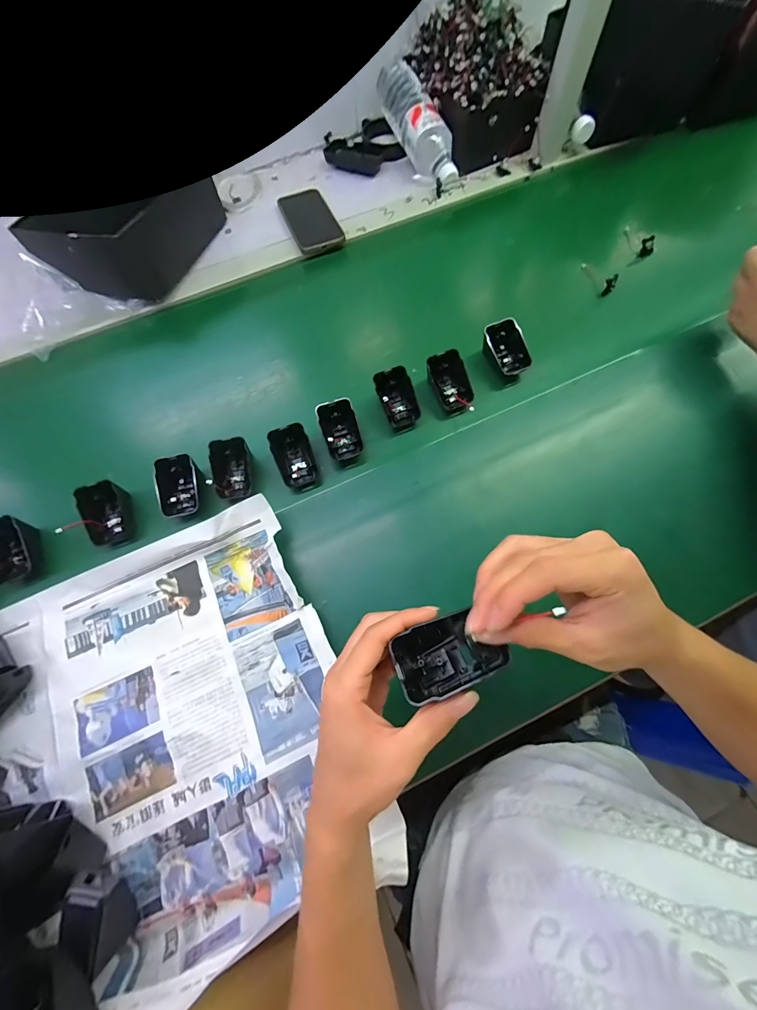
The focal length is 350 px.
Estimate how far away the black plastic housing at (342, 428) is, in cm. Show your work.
Edge pixels: (331, 401), (352, 464)
True size across the line of sight ≈ 8.0 cm
Apparent size = √((352 - 331)² + (464 - 401)²) = 66 px
Distance from the camera = focal length · true size / apparent size = 350 · 8.0 / 66 = 42.4 cm
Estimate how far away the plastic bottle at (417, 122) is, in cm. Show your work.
Edge pixels: (384, 66), (451, 181)
True size across the line of sight ≈ 22.9 cm
Apparent size = √((451 - 384)² + (181 - 66)²) = 133 px
Distance from the camera = focal length · true size / apparent size = 350 · 22.9 / 133 = 60.3 cm
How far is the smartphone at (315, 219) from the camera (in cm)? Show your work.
Edge pixels: (295, 193), (326, 254)
True size across the line of sight ≈ 11.4 cm
Apparent size = √((326 - 295)² + (254 - 193)²) = 68 px
Distance from the camera = focal length · true size / apparent size = 350 · 11.4 / 68 = 58.7 cm
